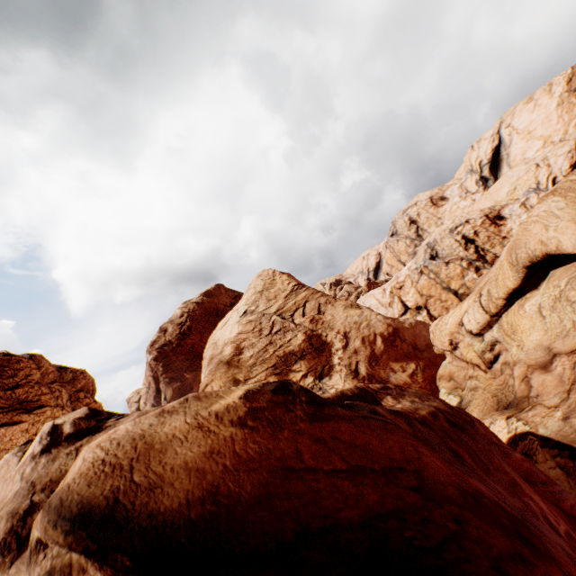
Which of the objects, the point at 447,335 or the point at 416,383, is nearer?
the point at 447,335

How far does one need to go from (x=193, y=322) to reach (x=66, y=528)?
174 ft

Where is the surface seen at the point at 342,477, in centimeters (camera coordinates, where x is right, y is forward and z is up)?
(80, 425, -280)

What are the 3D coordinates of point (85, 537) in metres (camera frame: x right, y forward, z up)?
(-2.47, 3.50, -3.03)

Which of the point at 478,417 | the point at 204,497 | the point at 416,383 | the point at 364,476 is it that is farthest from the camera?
the point at 416,383

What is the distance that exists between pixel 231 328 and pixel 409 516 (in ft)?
107

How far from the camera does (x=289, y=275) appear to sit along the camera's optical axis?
4225 cm

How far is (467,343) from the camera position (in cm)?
1986

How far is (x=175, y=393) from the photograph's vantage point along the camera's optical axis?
156ft

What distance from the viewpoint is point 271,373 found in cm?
3036

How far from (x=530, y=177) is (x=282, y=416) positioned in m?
56.1

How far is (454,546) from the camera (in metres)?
3.90

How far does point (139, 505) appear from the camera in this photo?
3723 mm

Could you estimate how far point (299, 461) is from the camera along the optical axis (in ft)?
13.8

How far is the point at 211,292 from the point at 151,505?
2364 inches

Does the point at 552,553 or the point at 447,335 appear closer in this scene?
the point at 552,553

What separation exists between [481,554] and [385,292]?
68.5 metres

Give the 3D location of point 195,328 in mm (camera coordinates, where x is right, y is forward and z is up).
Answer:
(-17257, 53875, -7492)

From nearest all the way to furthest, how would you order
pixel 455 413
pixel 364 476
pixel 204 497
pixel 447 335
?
pixel 204 497, pixel 364 476, pixel 455 413, pixel 447 335

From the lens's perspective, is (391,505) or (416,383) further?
(416,383)

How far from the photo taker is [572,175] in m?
13.0

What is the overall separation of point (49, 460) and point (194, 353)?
4682 cm

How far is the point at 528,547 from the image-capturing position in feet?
13.5
